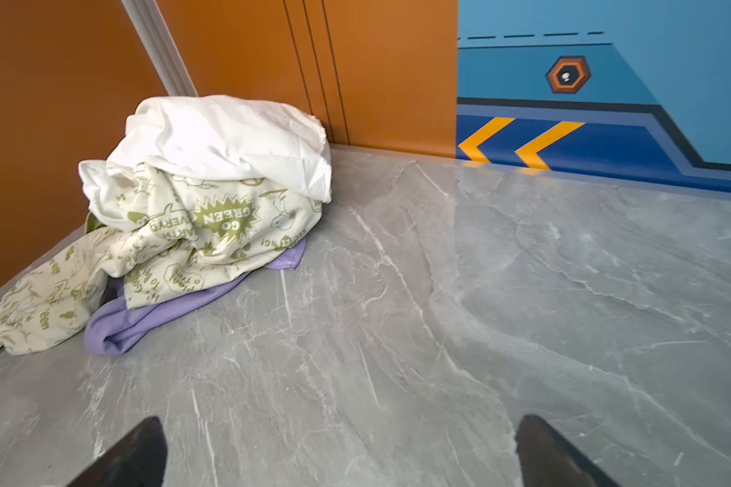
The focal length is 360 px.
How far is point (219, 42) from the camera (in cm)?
68.4
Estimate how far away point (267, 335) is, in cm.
39.0
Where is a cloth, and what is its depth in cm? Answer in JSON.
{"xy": [217, 137], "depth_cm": 41.1}
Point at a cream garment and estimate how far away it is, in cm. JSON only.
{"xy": [210, 231], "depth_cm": 40.4}
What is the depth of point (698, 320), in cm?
30.8
